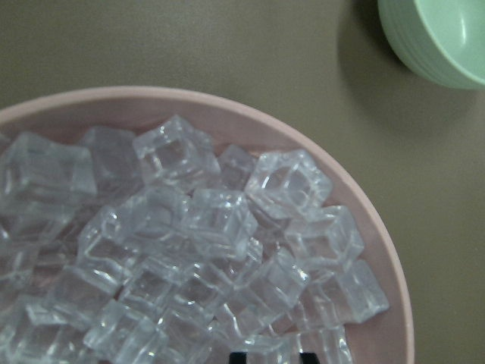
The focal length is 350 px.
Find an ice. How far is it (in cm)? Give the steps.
Location: (176, 155)
Endpoints: (141, 166), (211, 144)
Size in pixels = √((211 − 141)² + (166 − 144)²) = 73 px
Real size ≈ 2.8 cm
Depth = focal length × real size ÷ size in pixels = 350 × 2.8 ÷ 73 = 13.4 cm
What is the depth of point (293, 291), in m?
0.153
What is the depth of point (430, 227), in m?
0.272
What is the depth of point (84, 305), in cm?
14.5
